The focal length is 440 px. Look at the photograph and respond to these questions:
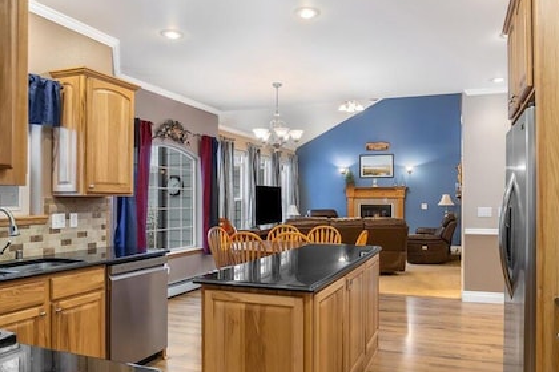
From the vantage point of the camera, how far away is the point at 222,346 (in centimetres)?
230

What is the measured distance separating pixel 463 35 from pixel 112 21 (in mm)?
2885

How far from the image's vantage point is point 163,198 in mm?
6194

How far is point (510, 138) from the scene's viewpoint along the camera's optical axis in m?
2.34

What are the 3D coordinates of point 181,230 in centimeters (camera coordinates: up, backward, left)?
(-65, -647, 139)

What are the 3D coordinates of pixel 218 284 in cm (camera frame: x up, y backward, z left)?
(-52, -231, 31)

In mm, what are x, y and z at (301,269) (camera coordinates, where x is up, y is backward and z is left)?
(-503, -2648, -137)

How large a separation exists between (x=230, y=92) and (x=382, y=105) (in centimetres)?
652

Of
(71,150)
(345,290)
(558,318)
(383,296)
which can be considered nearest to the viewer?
(558,318)

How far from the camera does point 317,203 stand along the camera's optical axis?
482 inches

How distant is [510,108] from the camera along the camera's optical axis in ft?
8.28

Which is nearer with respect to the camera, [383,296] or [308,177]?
[383,296]

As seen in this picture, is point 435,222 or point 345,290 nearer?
point 345,290

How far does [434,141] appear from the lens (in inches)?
437

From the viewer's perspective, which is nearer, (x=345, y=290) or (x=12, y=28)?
(x=12, y=28)

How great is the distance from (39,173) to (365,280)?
8.45 ft

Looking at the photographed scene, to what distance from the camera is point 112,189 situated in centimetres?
367

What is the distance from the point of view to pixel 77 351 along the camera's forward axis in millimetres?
2938

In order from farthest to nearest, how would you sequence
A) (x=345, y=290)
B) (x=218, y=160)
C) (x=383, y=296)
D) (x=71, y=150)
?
(x=218, y=160) > (x=383, y=296) > (x=71, y=150) > (x=345, y=290)

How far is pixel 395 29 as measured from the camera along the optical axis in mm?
3620

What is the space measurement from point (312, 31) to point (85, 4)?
5.60 ft

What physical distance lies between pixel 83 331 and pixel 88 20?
2.38 meters

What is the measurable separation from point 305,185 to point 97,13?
920 cm
